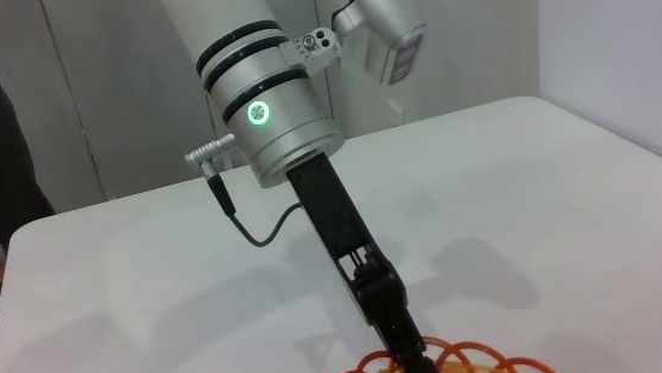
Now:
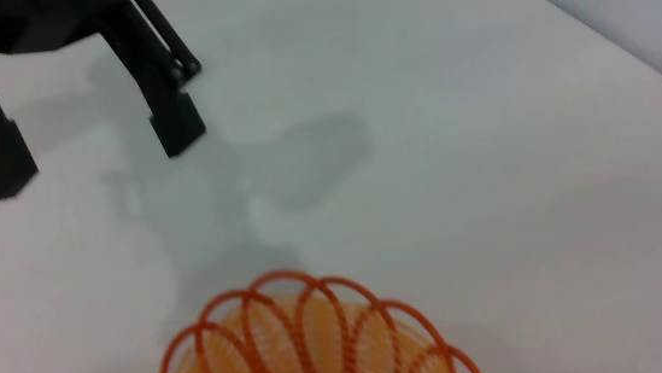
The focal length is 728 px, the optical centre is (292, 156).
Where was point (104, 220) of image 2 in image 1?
[266, 321]
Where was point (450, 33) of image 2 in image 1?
[561, 180]
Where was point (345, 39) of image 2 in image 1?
[465, 185]
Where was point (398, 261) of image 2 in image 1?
[522, 358]
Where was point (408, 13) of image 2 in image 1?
[521, 165]
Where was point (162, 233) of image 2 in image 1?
[314, 332]
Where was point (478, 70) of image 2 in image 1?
[588, 209]
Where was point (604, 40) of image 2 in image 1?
out of view
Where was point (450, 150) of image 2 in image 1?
[565, 271]
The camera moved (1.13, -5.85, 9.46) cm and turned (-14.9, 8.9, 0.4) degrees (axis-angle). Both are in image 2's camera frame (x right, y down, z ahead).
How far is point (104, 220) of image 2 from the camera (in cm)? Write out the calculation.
Same point in image 1: (266, 321)
Lens distortion: small
With the camera's turn undone = (266, 321) rotated by (14.9, -8.9, -0.4) degrees = (153, 130)
Shift in y = 130 - 220 = -90 px
Pixels from centre = 130 - 156 = -26 px
Depth = (focal length · move down - pixels from centre · move ahead) / shift = (728 · (-5.85) - (-26) · 9.46) / (-90) = (-4258.8 - (-245.96)) / (-90) = -4012.84 / (-90) = 44.6 cm
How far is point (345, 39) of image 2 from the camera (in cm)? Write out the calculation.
Same point in image 1: (465, 185)
Lens distortion: small
With the camera's turn undone = (465, 185) rotated by (14.9, -8.9, -0.4) degrees = (350, -7)
Shift in y = -7 - 39 = -46 px
Pixels from centre = -7 - 156 = -163 px
Depth = (focal length · move down - pixels from centre · move ahead) / shift = (728 · (-5.85) - (-163) · 9.46) / (-46) = (-4258.8 - (-1541.98)) / (-46) = -2716.82 / (-46) = 59.1 cm
